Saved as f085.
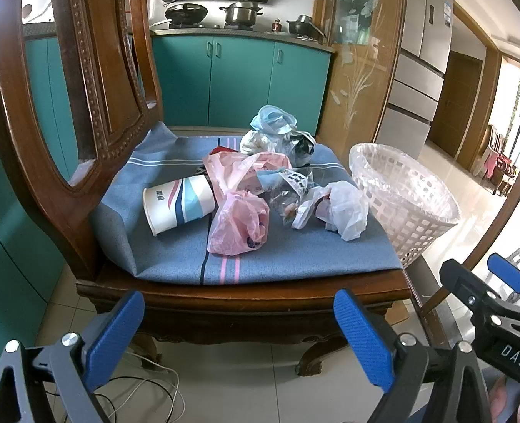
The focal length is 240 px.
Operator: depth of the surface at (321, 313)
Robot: About 0.260 m.
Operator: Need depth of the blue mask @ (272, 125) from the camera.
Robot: About 0.382 m.
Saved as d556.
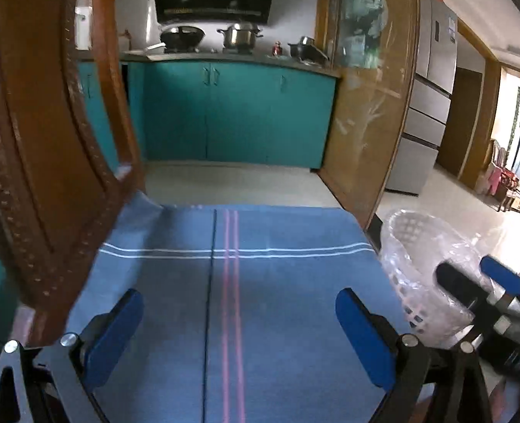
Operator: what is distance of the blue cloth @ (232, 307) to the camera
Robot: About 0.257 m.
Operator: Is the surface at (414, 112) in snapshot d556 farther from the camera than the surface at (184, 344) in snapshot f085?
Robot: Yes.
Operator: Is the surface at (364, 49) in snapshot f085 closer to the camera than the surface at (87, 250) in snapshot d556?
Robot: No.
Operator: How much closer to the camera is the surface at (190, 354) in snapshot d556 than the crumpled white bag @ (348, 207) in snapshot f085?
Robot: 0.076 m.
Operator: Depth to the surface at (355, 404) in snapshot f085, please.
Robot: About 0.436 m.
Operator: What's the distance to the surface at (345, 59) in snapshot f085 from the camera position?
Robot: About 1.283 m.
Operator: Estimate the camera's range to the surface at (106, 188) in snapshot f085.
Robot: About 0.235 m.
